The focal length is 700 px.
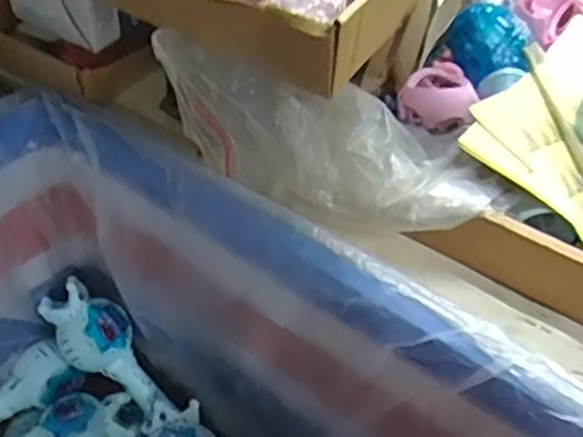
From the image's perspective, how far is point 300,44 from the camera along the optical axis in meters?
0.436

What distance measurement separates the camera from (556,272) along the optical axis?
508 millimetres

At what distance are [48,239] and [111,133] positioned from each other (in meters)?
0.183

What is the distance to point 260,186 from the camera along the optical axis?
558 mm

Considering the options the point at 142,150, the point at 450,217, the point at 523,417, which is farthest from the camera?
the point at 142,150

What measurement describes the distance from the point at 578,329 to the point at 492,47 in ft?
0.945

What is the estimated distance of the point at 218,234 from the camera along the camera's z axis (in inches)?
22.35

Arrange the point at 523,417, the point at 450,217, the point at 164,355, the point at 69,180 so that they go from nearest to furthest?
the point at 523,417
the point at 450,217
the point at 69,180
the point at 164,355

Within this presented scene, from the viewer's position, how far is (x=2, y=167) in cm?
61.8

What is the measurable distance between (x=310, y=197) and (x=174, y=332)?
0.861 ft

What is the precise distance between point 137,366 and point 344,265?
0.364 meters

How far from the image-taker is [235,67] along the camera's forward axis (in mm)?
493

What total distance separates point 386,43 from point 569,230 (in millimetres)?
210

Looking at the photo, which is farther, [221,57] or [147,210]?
[147,210]

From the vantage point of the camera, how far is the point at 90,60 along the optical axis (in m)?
0.655

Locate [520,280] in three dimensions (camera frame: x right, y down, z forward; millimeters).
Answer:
(170, 47, 532)

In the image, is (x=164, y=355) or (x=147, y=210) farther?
(x=164, y=355)

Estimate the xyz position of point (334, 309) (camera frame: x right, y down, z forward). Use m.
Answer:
(0.031, 0.068, 0.521)

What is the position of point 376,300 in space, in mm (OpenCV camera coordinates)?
(59, 58, 494)

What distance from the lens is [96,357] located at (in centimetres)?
73.7

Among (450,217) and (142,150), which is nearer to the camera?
(450,217)

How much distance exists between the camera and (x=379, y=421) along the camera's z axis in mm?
572

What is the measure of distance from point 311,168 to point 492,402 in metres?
0.205
